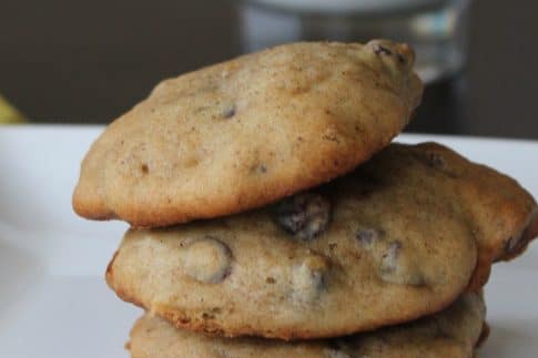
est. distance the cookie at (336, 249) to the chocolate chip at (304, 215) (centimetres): 0.8
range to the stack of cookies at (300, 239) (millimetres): 341
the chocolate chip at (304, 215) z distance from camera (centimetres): 34.1
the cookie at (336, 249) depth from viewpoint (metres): 0.340
